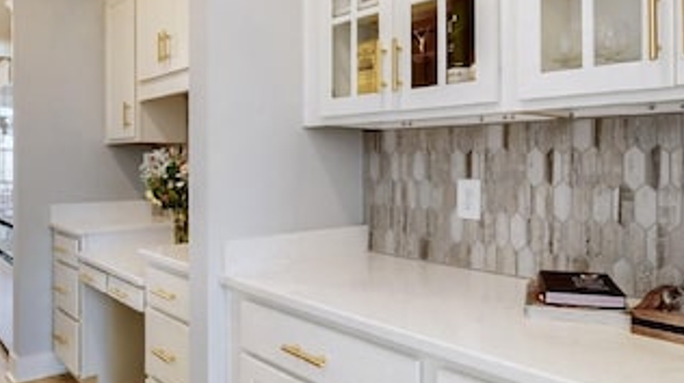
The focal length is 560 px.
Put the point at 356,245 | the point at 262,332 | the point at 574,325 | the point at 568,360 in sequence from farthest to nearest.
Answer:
the point at 356,245
the point at 262,332
the point at 574,325
the point at 568,360

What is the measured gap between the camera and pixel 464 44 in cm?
145

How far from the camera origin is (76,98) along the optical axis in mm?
3300

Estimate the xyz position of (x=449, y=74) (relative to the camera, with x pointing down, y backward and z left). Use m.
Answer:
(-0.31, -1.48, -0.28)

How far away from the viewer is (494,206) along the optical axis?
5.72ft

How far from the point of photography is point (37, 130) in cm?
316

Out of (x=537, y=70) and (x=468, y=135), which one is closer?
(x=537, y=70)

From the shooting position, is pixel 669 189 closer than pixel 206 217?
Yes

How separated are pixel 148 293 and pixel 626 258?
1644mm

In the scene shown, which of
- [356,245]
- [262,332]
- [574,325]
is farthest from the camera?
[356,245]

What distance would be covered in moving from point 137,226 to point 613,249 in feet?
8.28

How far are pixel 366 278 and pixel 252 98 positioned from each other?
66 cm

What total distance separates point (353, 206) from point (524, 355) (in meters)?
1.07

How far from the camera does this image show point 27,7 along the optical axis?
10.1ft

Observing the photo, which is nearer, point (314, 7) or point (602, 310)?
point (602, 310)

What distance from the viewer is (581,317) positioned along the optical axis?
50.5 inches

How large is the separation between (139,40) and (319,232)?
5.83ft

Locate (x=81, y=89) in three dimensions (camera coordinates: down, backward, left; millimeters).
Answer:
(-625, -3310, 1596)

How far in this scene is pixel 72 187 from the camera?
3.33 m

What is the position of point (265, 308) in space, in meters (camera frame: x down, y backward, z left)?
(0.33, -1.60, 0.22)

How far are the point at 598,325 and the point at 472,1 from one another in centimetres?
81

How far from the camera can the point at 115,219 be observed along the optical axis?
11.3 feet

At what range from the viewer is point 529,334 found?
1206 mm
